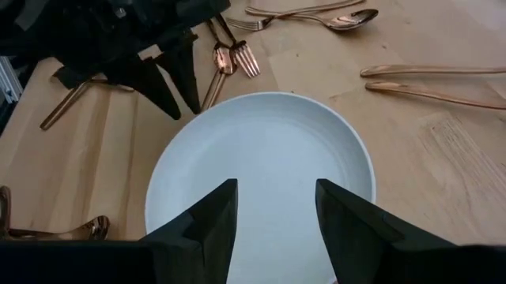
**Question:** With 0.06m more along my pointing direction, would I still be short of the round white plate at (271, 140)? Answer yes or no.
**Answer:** Yes

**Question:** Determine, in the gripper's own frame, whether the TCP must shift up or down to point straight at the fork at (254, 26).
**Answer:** In the end effector's frame, pointing straight at the fork at (254, 26) requires the gripper to move up.

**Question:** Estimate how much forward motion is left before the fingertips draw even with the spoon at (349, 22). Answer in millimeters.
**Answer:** Something like 263mm.

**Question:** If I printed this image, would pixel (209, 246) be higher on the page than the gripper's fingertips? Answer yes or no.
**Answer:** No.

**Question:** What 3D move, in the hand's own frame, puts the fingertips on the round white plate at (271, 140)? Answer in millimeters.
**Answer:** Shift 8mm to the right, 33mm down and 148mm forward.

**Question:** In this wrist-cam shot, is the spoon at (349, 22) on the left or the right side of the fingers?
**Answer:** Going by the photo, right.

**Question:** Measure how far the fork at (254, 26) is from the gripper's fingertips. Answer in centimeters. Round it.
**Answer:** The gap is 34cm.

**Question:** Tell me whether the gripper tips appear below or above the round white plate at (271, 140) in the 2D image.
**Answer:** The gripper tips appear below the round white plate at (271, 140) in the 2D image.

